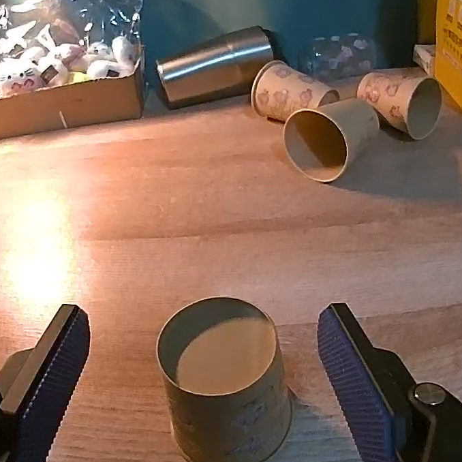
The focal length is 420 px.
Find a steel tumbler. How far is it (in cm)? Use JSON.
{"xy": [213, 73], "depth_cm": 53.3}
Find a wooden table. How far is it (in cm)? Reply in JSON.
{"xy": [414, 244], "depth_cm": 30.5}
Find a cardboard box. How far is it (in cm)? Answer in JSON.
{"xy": [60, 101], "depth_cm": 52.9}
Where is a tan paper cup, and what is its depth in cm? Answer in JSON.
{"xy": [227, 387], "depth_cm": 15.8}
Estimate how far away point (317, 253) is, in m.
0.316
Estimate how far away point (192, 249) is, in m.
0.340
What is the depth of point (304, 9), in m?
0.550
